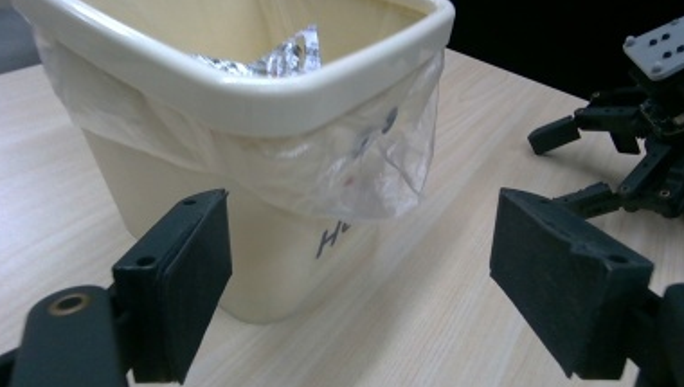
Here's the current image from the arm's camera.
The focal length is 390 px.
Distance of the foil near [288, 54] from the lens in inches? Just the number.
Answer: 7.5
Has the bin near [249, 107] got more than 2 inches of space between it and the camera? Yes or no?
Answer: Yes.
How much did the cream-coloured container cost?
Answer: I can't tell its price from the photo.
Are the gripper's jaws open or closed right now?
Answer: Open
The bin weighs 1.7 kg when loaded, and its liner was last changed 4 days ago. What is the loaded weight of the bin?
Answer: The bin weighs 1.7 kg when loaded.
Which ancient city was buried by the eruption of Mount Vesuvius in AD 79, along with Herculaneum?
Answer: Pompeii
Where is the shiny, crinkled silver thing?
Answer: Inside the lined bin
